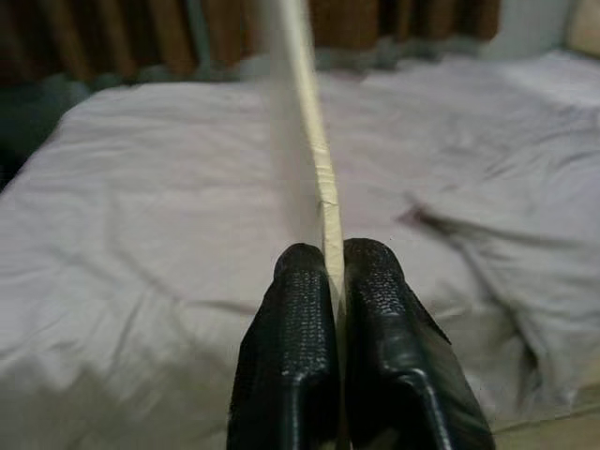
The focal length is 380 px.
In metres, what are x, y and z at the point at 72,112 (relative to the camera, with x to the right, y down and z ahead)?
(-0.632, -0.306, 1.040)

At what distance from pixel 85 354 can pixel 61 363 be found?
0.024m

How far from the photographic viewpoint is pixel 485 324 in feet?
1.662

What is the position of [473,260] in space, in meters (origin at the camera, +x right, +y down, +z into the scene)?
(0.230, 0.048, 0.511)

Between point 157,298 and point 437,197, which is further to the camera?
point 437,197

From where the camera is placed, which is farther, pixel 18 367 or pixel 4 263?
pixel 4 263

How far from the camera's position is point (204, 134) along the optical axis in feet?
2.918

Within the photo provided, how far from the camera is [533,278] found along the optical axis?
0.480m

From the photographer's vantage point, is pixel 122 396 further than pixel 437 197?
No

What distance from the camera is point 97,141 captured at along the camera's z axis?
893mm

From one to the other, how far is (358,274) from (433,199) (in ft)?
1.734

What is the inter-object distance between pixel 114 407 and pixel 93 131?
2.386 feet

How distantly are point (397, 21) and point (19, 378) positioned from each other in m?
1.214

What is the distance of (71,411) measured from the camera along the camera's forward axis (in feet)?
1.393

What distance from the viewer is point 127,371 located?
423 millimetres

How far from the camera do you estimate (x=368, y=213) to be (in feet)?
2.005

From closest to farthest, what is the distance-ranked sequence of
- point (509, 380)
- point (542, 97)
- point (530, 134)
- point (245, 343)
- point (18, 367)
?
point (245, 343) → point (18, 367) → point (509, 380) → point (530, 134) → point (542, 97)

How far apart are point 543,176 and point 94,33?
114.9 cm

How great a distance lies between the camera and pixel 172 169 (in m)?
0.777

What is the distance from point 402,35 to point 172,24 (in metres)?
0.670

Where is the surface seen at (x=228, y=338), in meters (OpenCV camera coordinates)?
(-0.086, 0.133, 0.442)

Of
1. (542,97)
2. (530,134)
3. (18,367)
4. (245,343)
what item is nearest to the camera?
(245,343)

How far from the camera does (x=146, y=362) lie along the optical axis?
42.6 centimetres
